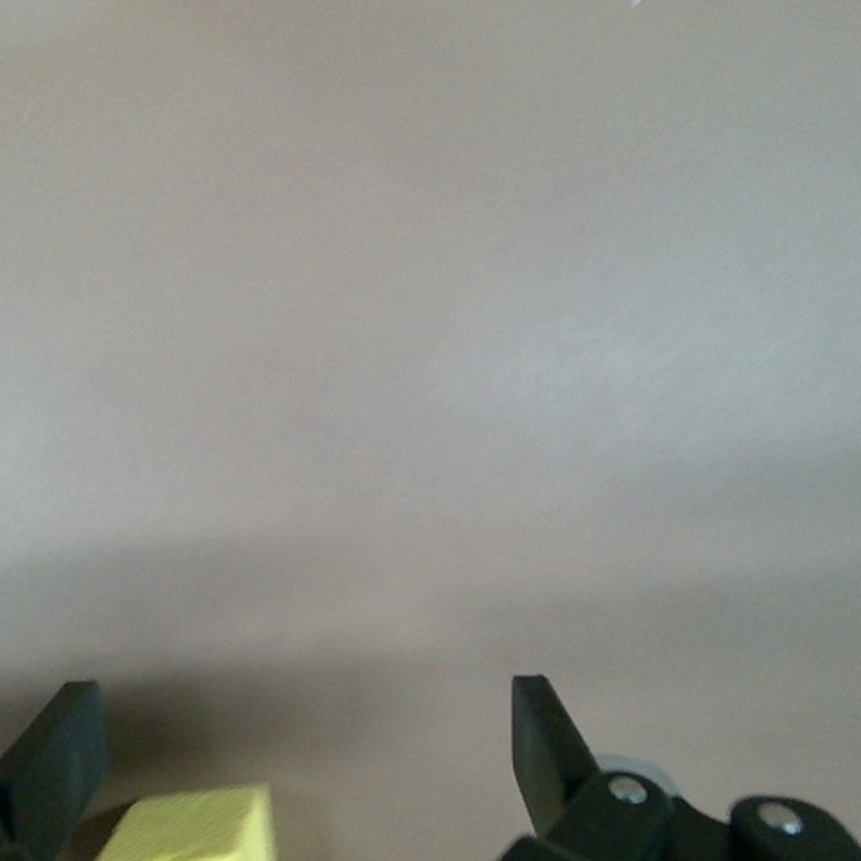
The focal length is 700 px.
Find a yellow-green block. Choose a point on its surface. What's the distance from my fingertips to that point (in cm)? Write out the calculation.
Where the fingertips would meet: pixel (310, 686), depth ~ 16.4 cm
Yellow-green block: pixel (221, 824), depth ~ 28.4 cm
Ahead = object depth - fingertip depth = 28.4 - 16.4 = 12.0 cm
Right of the fingertips ~ -4.5 cm
Down from the fingertips ~ 10.1 cm
Straight-line distance = sqrt(ahead**2 + right**2 + down**2) = sqrt(12.0**2 + (-4.5)**2 + 10.1**2) = 16.3 cm
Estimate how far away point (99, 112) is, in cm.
32.5
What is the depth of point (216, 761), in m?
0.309
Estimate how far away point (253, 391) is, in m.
0.317
